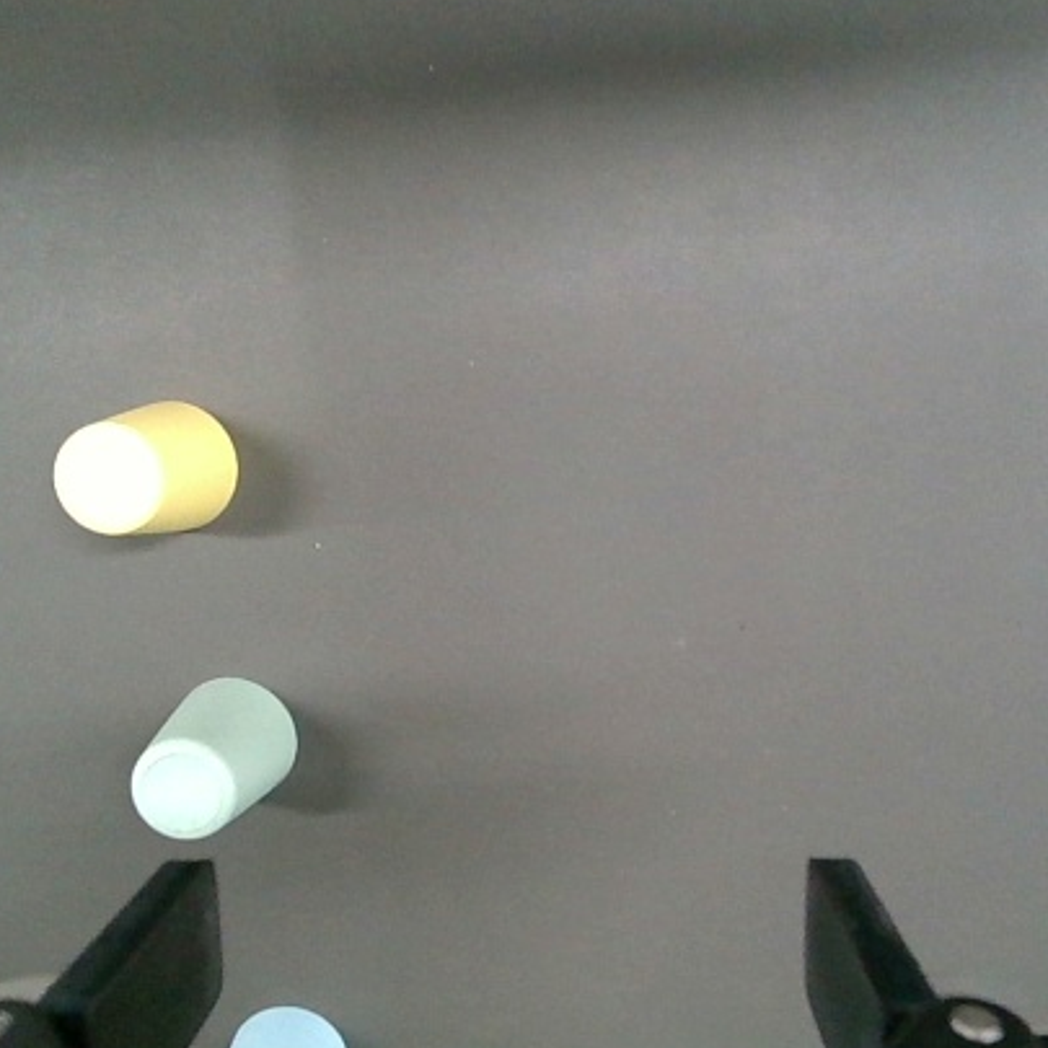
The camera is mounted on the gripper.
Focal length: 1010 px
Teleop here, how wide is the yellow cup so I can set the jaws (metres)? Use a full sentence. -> Measured across, the yellow cup comes to 0.100 m.
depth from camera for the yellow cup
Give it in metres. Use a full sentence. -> The yellow cup appears at a camera distance of 0.503 m.
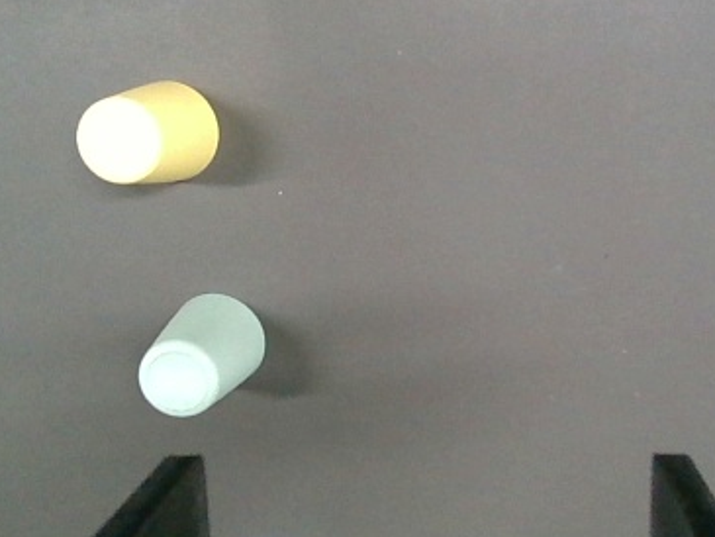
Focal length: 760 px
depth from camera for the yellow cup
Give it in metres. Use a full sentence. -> The yellow cup appears at a camera distance of 0.496 m.
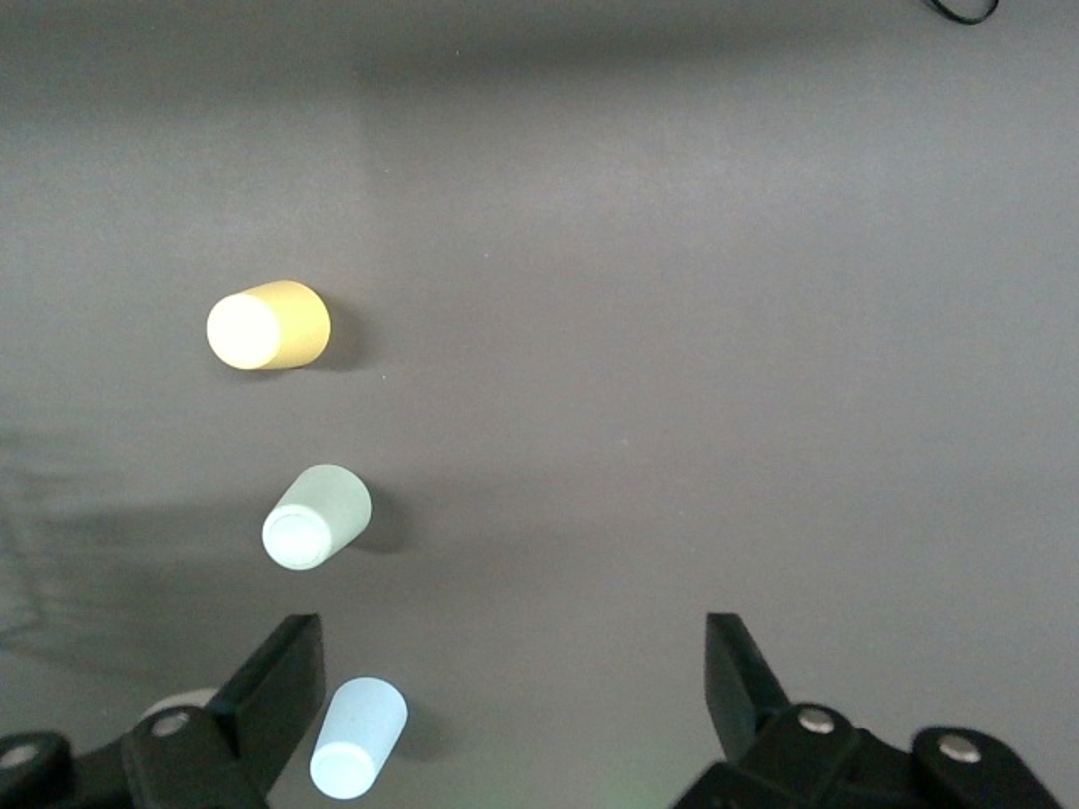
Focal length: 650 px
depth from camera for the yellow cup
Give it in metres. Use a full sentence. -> The yellow cup appears at a camera distance of 0.490 m.
